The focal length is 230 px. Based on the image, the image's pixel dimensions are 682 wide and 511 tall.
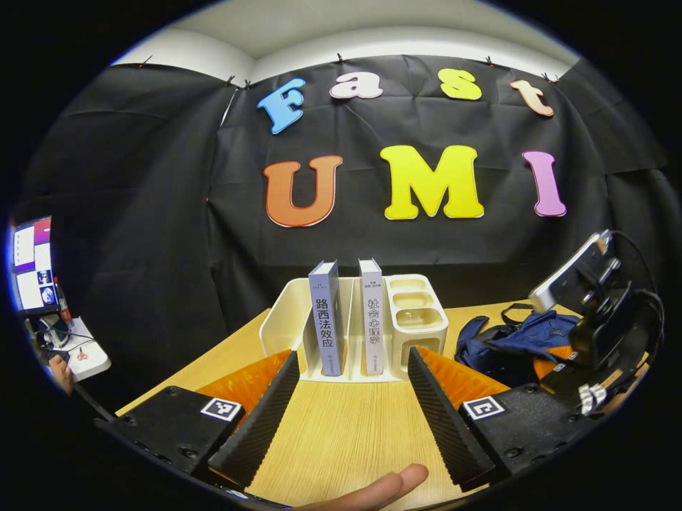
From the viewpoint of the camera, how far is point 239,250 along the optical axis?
2.681ft

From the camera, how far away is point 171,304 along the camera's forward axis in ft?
2.12

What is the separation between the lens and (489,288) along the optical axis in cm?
63.6

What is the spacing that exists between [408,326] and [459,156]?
64.7 centimetres

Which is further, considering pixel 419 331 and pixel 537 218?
pixel 537 218

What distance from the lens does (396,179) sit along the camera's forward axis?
2.252ft

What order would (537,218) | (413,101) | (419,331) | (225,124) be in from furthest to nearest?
(225,124) > (413,101) > (537,218) > (419,331)

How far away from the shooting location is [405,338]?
0.33 metres

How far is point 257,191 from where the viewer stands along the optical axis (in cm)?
78.4

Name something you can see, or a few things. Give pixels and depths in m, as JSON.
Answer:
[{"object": "books", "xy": [327, 319], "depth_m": 0.361}]

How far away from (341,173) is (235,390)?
2.508 feet

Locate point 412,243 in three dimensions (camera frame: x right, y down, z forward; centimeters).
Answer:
(22.6, -4.5, 68.4)

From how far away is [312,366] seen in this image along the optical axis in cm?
39.5

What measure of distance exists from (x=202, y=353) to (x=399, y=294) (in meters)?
0.83

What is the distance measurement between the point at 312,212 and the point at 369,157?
297 millimetres

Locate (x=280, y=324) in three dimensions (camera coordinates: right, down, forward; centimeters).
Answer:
(-13.0, 16.5, 44.2)

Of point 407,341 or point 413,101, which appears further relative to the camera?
point 413,101

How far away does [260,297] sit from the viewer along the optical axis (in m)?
0.84
